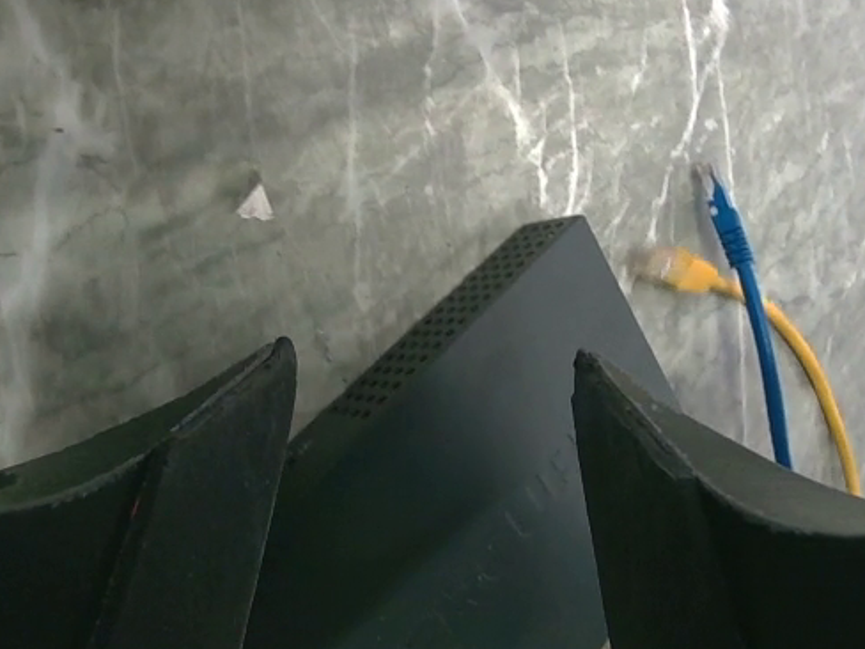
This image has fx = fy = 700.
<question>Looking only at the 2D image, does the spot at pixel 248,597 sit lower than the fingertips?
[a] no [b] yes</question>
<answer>b</answer>
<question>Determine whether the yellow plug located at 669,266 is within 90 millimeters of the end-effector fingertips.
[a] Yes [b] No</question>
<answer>b</answer>
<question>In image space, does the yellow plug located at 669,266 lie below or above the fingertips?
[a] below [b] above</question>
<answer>b</answer>
